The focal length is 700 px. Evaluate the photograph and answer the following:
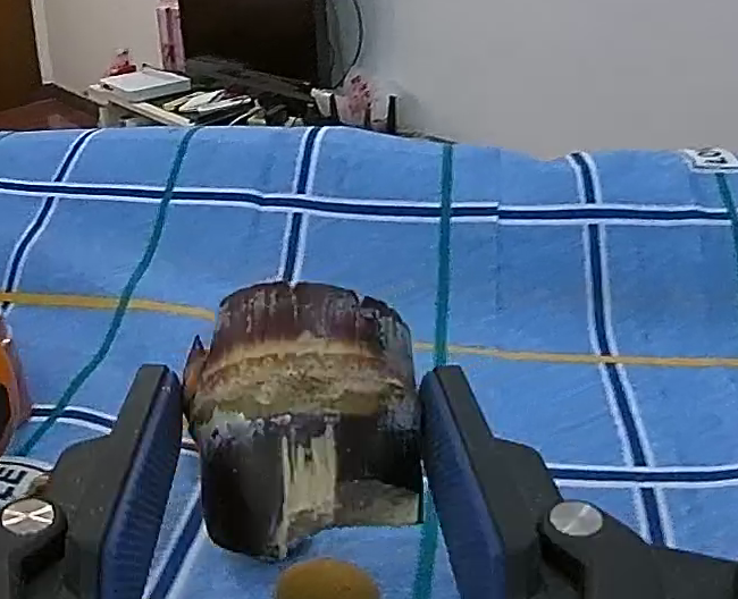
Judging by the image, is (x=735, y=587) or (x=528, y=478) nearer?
(x=735, y=587)

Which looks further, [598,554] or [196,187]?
[196,187]

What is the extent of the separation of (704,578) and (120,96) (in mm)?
2371

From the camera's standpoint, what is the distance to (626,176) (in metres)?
0.34

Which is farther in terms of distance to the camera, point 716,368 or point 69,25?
point 69,25

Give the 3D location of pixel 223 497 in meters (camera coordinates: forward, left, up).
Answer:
(0.104, 0.022, -0.031)

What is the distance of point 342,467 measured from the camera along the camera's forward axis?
10.2cm

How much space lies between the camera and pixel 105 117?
245.5 centimetres

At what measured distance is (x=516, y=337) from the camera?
31.7 centimetres

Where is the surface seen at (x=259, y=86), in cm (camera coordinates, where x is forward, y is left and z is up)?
(192.3, 31.2, 61.0)

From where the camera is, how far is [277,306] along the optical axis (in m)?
0.12

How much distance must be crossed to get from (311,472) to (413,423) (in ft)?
0.07

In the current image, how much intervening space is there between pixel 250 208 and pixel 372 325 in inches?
10.39

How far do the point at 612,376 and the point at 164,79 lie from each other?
2.20 m

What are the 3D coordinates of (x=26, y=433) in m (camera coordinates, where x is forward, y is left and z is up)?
(0.257, 0.137, -0.058)

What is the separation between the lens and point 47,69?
3944mm

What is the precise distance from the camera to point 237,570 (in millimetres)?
206

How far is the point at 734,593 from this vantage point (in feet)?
0.23

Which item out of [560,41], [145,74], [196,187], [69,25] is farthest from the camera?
[69,25]

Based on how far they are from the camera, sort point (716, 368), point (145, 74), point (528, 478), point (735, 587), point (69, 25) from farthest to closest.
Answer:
point (69, 25) → point (145, 74) → point (716, 368) → point (528, 478) → point (735, 587)

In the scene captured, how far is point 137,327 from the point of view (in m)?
0.32

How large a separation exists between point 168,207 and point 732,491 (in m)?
0.31

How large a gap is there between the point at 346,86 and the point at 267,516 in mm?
1723
